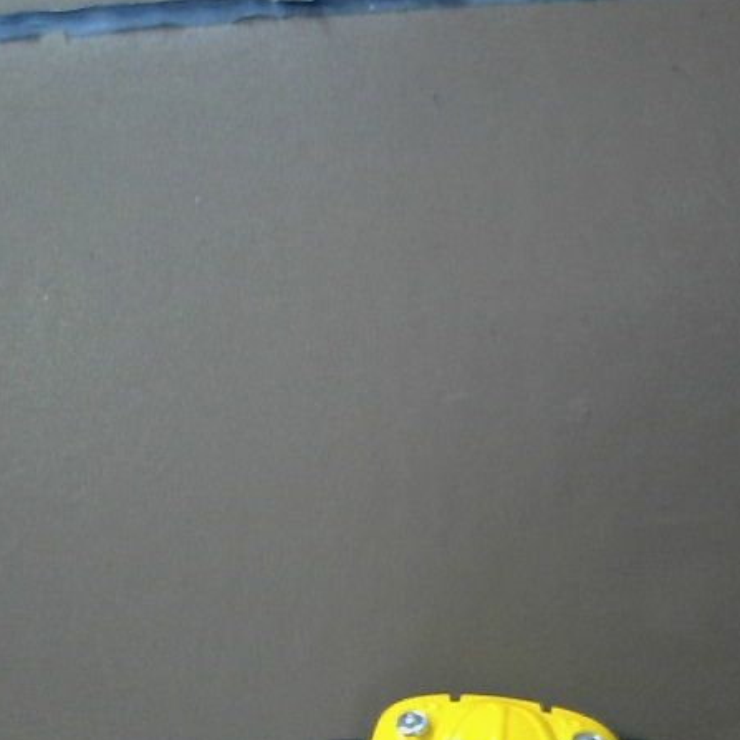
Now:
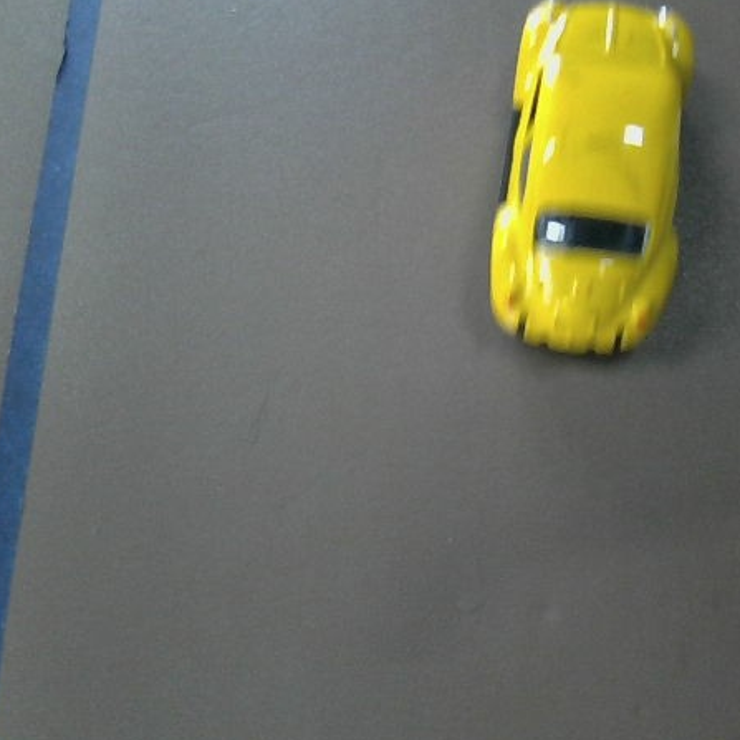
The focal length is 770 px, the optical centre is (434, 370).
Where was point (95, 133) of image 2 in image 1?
out of view
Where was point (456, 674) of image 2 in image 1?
out of view
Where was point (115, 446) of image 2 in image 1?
out of view
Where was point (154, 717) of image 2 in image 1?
out of view
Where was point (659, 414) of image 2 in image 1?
out of view
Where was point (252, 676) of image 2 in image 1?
out of view
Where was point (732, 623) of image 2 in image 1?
out of view
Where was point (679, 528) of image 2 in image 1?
out of view
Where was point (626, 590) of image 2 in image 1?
out of view
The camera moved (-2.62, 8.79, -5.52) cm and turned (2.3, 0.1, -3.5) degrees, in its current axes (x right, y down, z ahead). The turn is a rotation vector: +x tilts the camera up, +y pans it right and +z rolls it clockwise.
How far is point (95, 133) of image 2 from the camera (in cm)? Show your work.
Same point in image 1: out of view, so can't triangulate
Depth ≈ 23.3 cm
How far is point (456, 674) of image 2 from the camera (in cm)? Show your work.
Same point in image 1: out of view, so can't triangulate
Depth ≈ 18.5 cm
